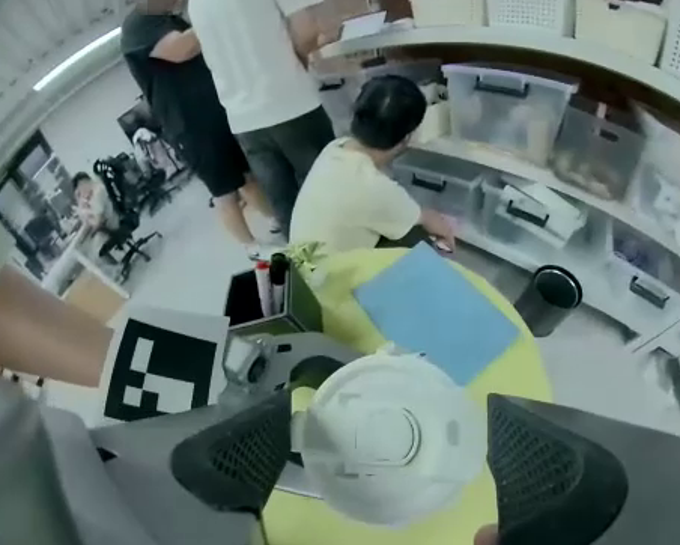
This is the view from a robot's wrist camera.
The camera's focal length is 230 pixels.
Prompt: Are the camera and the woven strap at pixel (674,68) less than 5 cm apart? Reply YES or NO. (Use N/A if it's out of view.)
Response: N/A

Prompt: Measure the straight-line distance from point (295,140) to point (309,279).
Response: 66.2 cm

